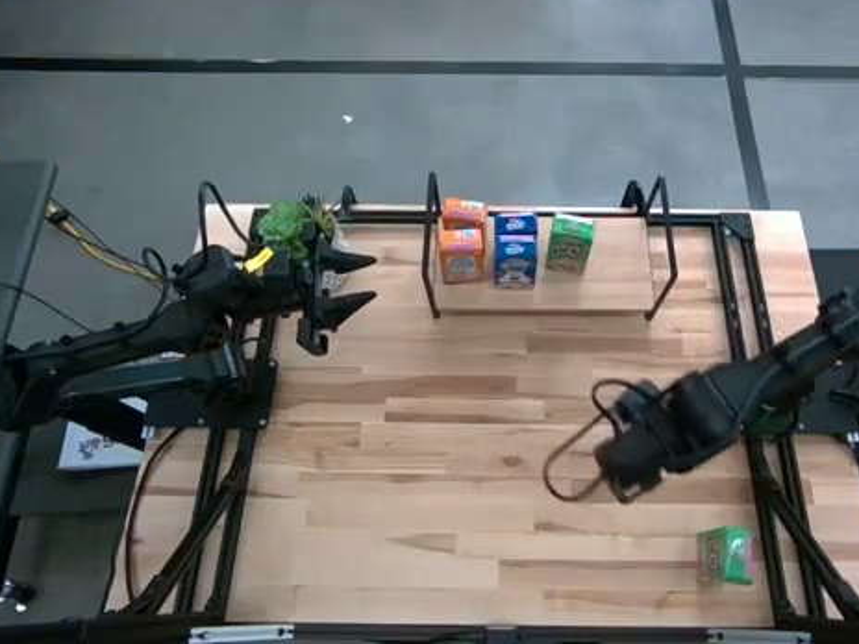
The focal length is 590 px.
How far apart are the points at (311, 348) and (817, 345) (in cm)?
57.6
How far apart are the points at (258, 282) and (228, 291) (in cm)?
5.6
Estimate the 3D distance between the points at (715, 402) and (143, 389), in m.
0.774
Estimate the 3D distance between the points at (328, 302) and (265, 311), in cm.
9.6
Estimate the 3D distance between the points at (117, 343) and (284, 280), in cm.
23.9
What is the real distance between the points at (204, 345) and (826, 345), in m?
0.747
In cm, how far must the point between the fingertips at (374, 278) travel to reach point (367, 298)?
3.1
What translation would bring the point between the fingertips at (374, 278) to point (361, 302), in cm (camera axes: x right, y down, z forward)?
-1.5, 3.2, -1.1
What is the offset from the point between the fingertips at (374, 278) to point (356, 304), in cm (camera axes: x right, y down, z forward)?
-2.2, 3.4, -1.2
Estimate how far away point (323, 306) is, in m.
0.752
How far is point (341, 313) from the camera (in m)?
0.781
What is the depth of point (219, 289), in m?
0.717
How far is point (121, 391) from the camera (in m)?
0.832
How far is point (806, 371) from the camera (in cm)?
58.6
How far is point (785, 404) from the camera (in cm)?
88.3
